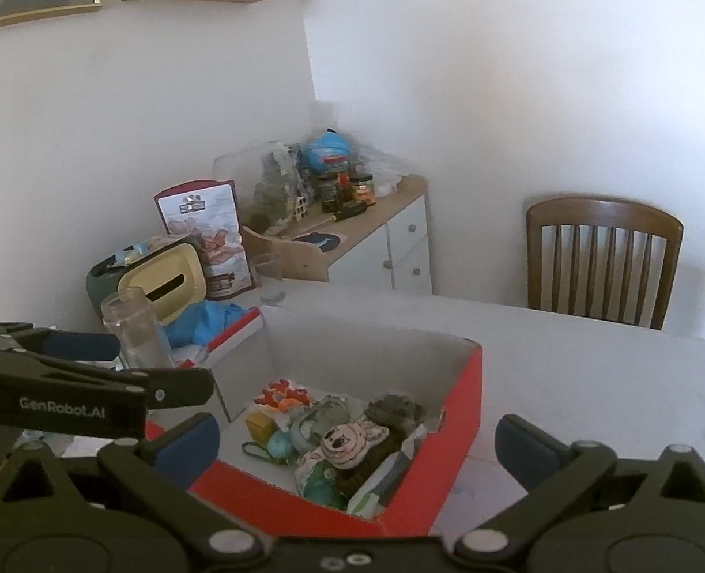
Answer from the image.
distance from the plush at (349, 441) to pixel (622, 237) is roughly 1040 mm
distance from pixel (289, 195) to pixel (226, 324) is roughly 494 mm
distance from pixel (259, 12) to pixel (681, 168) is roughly 1251 mm
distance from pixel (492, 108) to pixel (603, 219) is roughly 432 mm
